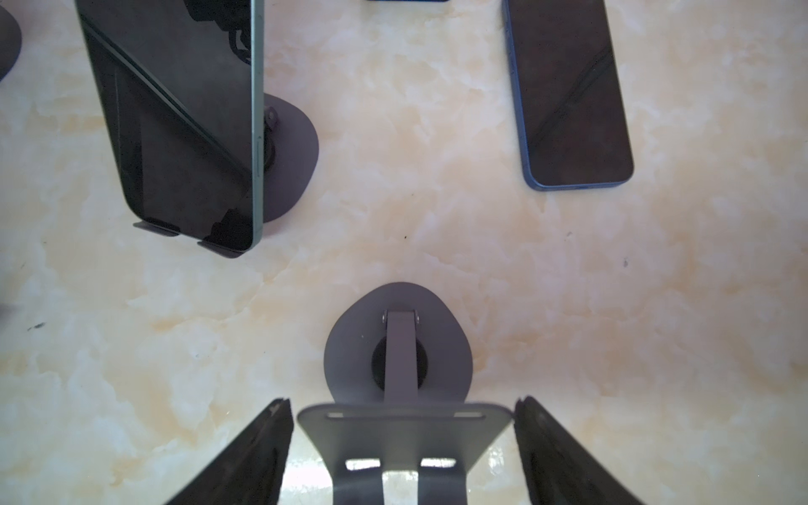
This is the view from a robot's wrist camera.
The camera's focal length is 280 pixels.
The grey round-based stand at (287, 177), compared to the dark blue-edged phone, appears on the left side in the image.
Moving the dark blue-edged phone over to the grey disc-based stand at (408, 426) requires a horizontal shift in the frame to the left.
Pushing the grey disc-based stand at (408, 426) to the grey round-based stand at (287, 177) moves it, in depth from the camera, farther
